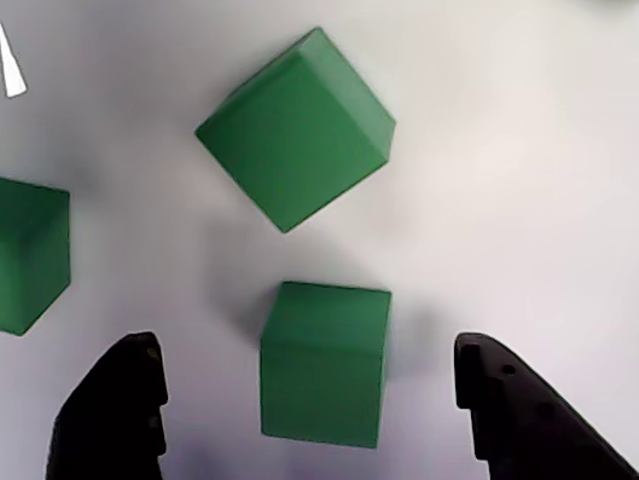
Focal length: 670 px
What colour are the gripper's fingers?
The gripper's fingers are black.
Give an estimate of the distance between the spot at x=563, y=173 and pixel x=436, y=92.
0.026 m
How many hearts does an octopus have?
Three hearts
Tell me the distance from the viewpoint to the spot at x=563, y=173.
0.107 m
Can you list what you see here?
Green cubes, two gripper fingers, a pale surface
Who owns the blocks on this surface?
I can't tell from the photo who owns them.
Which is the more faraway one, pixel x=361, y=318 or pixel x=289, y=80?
Pixel x=361, y=318
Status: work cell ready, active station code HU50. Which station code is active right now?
HU50
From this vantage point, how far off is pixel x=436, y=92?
0.104 m
